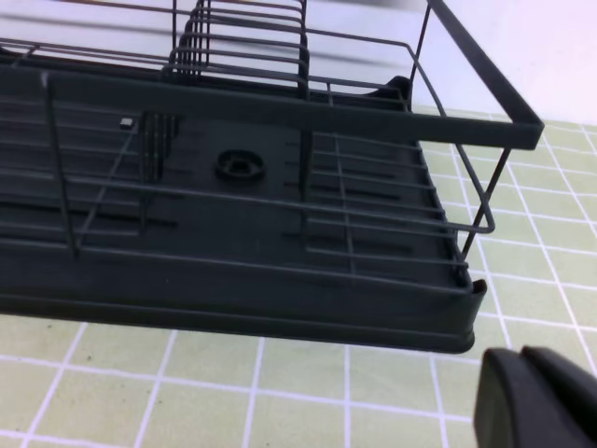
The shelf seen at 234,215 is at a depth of 38 centimeters.
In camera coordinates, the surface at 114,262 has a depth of 30 centimeters.
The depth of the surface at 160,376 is 30 centimeters.
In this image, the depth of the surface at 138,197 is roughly 38 centimeters.
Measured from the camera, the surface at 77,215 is 36 centimeters away.
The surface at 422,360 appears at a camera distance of 32 centimeters.
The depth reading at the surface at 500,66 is 58 centimeters.
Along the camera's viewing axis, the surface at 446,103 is 60 centimeters out.
